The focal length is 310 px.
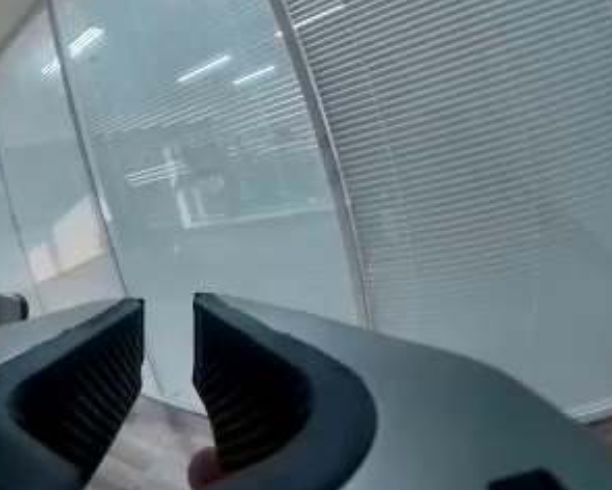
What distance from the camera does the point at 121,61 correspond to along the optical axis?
953 mm

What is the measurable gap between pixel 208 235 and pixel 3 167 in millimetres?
1789

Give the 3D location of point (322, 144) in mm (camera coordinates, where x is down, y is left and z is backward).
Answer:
(-292, -60, -941)

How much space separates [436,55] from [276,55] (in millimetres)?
457

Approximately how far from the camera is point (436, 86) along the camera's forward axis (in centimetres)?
81.4

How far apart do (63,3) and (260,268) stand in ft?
5.15

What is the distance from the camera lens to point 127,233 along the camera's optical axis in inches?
51.09

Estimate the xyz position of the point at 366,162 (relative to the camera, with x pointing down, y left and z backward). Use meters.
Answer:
(-0.228, -0.182, -0.944)

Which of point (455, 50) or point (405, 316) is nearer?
point (455, 50)

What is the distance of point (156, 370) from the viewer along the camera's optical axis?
63.56 inches

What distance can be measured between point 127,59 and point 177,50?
0.864 ft

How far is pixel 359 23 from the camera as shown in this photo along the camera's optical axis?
2.546 ft

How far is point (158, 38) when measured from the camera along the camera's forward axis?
88.5 cm

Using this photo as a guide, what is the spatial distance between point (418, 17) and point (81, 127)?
4.720ft

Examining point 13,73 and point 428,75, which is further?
point 13,73

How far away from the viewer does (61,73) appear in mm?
1034

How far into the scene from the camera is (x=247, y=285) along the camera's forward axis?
1216 mm

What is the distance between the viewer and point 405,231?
3.287 feet

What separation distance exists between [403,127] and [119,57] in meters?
1.10

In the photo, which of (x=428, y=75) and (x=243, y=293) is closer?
(x=428, y=75)

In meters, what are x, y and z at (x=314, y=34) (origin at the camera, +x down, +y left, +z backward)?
(-0.593, -0.067, -0.809)
